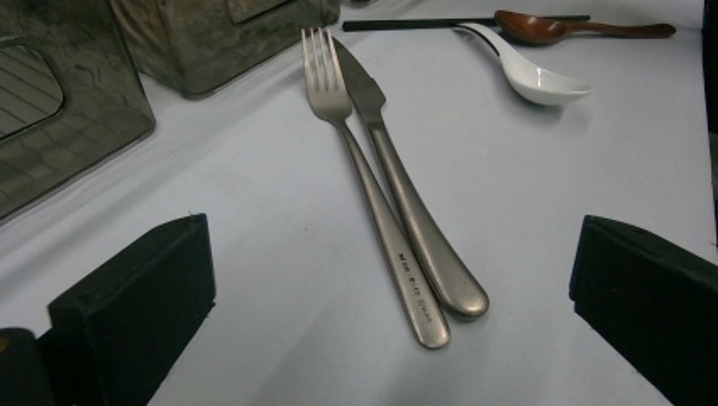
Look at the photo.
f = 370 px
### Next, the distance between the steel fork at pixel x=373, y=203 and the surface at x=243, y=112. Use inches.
3.8 in.

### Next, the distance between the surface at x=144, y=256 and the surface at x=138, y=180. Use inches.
4.9 in.

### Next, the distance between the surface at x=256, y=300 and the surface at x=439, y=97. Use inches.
6.7 in.

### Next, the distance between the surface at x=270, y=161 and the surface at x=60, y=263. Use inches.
3.7 in.

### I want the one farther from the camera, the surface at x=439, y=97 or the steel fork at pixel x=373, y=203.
The surface at x=439, y=97.

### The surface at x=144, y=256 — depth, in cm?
6.7 cm.

